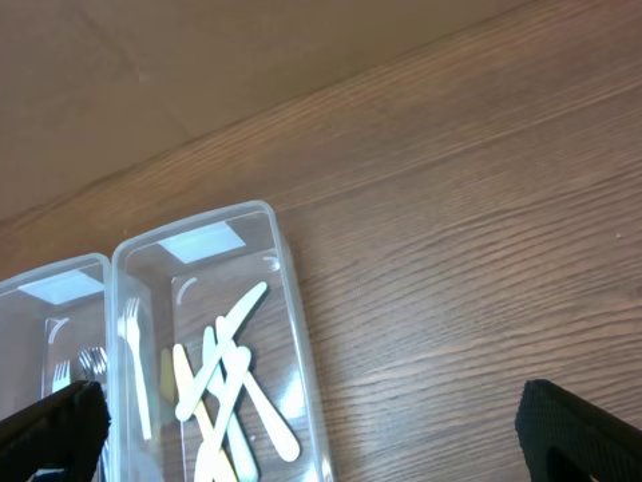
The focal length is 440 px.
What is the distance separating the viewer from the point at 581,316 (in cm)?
42.0

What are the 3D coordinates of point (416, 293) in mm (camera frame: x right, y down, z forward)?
(101, 56, 465)

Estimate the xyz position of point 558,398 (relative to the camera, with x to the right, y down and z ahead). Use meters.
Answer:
(0.044, 0.029, 0.082)

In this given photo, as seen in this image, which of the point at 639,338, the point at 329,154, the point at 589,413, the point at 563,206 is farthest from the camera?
the point at 329,154

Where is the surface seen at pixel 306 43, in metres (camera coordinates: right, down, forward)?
(-0.017, -0.239, 0.522)

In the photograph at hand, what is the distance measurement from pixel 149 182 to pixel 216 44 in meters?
0.23

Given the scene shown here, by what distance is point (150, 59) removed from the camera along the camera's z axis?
1.564ft

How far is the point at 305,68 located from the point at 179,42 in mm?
163

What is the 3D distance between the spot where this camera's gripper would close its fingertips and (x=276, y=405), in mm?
392

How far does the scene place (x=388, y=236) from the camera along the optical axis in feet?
1.63

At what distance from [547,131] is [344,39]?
10.32 inches

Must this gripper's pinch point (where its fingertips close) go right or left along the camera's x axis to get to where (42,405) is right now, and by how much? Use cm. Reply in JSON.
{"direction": "left", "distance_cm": 4.7}

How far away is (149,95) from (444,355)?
1.484 ft

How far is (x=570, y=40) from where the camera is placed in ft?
1.74

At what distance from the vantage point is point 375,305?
472 mm

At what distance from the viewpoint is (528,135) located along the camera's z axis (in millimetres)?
498

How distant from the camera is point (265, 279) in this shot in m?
0.51

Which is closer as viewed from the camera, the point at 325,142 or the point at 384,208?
the point at 384,208

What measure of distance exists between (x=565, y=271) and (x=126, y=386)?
44.6cm

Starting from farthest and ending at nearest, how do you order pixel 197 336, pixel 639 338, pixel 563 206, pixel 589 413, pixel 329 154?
pixel 329 154, pixel 197 336, pixel 563 206, pixel 639 338, pixel 589 413

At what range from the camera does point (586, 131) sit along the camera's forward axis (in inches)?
19.03

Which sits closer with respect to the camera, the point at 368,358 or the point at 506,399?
the point at 506,399

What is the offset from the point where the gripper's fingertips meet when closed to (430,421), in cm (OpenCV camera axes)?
(10.8, 13.8, 32.4)

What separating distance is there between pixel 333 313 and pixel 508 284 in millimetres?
184

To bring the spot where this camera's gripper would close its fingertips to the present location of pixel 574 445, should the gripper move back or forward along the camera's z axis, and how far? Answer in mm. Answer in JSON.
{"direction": "back", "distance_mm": 19}

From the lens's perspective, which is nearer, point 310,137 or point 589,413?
point 589,413

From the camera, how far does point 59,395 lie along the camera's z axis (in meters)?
0.08
